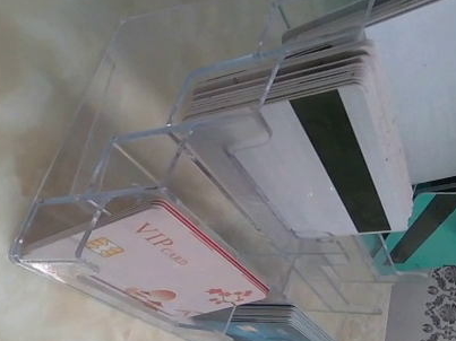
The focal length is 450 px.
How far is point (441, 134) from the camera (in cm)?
15.3
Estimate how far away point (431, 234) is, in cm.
21.9
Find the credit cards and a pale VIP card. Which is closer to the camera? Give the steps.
Credit cards: pixel (336, 151), depth: about 13.4 cm
Pale VIP card: pixel (178, 259), depth: about 15.4 cm
Depths: 13.4 < 15.4
Closer to the camera: credit cards
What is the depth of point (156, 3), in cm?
18.7
